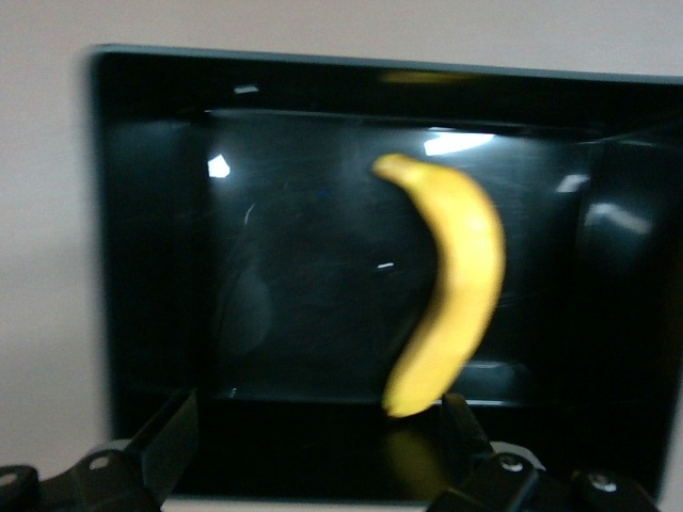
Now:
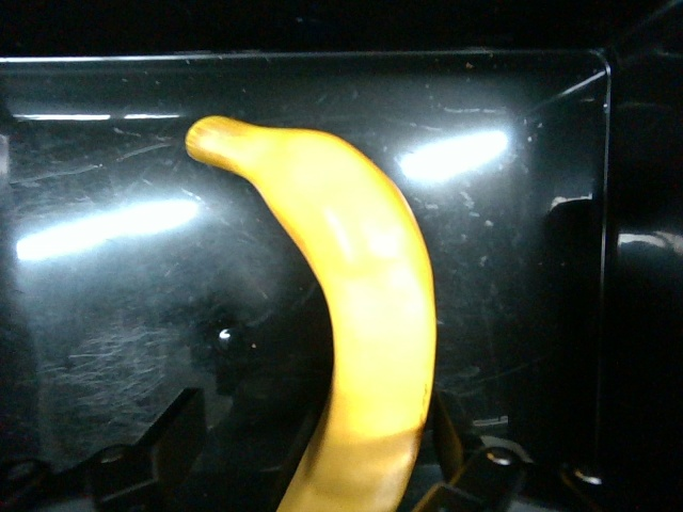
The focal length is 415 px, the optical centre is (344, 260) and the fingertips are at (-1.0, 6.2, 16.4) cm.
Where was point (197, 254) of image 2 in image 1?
[366, 219]
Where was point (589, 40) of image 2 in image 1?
[589, 124]
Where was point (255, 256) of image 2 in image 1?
[397, 223]
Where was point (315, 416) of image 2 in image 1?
[422, 306]
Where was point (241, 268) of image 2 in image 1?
[389, 228]
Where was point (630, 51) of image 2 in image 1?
[617, 131]
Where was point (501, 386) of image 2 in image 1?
[523, 303]
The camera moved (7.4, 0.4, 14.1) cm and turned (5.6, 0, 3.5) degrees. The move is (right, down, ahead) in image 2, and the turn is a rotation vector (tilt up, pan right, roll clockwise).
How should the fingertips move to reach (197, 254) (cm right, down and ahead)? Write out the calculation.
Same point in image 1: (366, 219)
Lens distortion: small
Corrected for the turn = (366, 219) rotated by (-5.6, 0, -3.5) degrees = (365, 258)
Parallax in x = 365 - 197 = 168 px
Pixels from centre = 365 - 344 = 21 px
Depth = (focal length · move right - pixels from centre · move ahead) / parallax = (415 · 7.4 - 21 · 14.1) / 168 = (3071 - 296.1) / 168 = 2774.9 / 168 = 16.5 cm
Right of the camera = (x - centre x) · depth / focal length = (197 - 344) · 16.5 / 415 = -5.8 cm
Down from the camera = (y - centre y) · depth / focal length = (254 - 260) · 16.5 / 415 = -0.2 cm
Offset = (right, down, depth) - fingertips = (-5.8, -0.2, 16.5) - (-1.0, 6.2, 16.4) = (-4.8, -6.4, 0.1) cm
Would the fingertips close on that exact spot? no
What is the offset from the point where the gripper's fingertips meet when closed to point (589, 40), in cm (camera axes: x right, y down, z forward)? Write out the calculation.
Same point in image 1: (589, 124)
Lens distortion: small
Corrected for the turn = (589, 124) rotated by (-5.6, 0, -3.5) degrees = (575, 154)
Parallax in y = 154 - 40 = 114 px
Pixels from centre = 154 - 260 = -106 px
Depth = (focal length · move down - pixels from centre · move ahead) / parallax = (415 · 0.4 - (-106) · 14.1) / 114 = (166 - (-1494.6)) / 114 = 1660.6 / 114 = 14.6 cm
Right of the camera ≈ 8.7 cm
Down from the camera ≈ -7.9 cm
Offset = (right, down, depth) - fingertips = (8.7, -7.9, 14.6) - (-1.0, 6.2, 16.4) = (9.7, -14.1, -1.8) cm
Would the fingertips close on that exact spot? no
